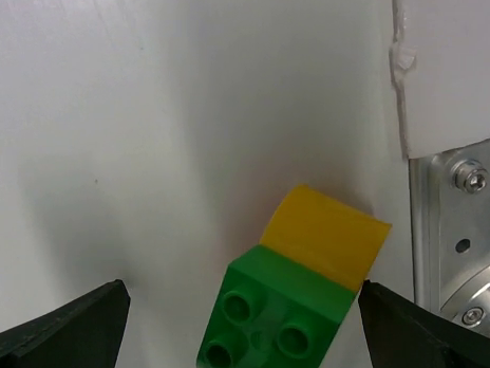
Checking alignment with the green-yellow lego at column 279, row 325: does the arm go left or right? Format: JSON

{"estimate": "right"}

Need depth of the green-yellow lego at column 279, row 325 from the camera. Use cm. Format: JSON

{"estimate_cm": 11.3}

